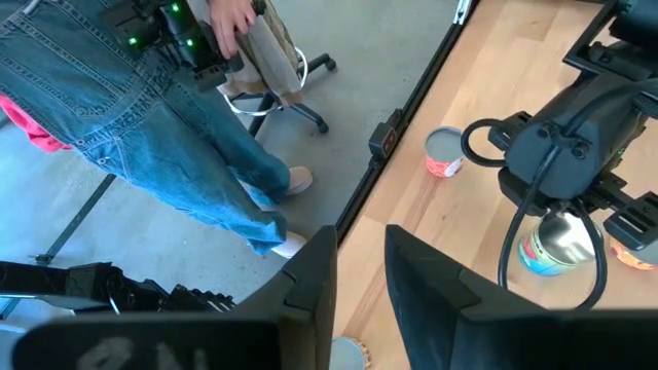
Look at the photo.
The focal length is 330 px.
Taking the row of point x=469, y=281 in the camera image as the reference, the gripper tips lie above it.
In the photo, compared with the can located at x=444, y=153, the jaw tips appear lower.
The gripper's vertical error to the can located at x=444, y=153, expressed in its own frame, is 82 mm down.
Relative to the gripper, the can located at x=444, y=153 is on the right.
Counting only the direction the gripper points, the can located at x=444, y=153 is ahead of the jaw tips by 403 mm.
